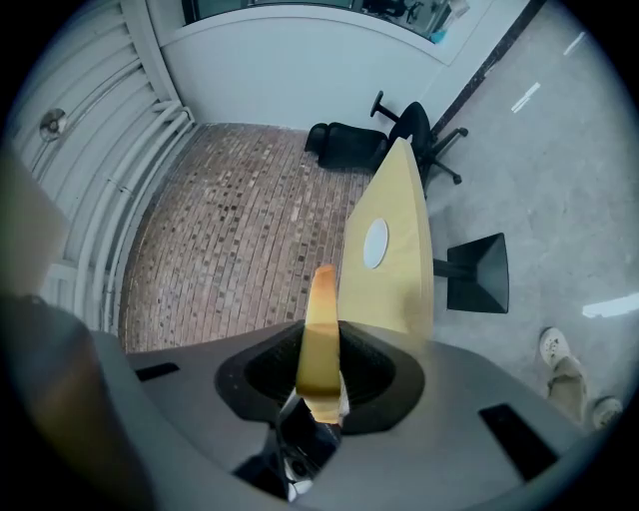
Point column 228, row 213 lies at roughly 1050 millimetres from the camera.
Checking point column 252, row 196 against point column 408, row 217, the one with less depth is point column 408, row 217.
The distance of point column 261, row 299 from point column 337, row 206 is about 913 millimetres.
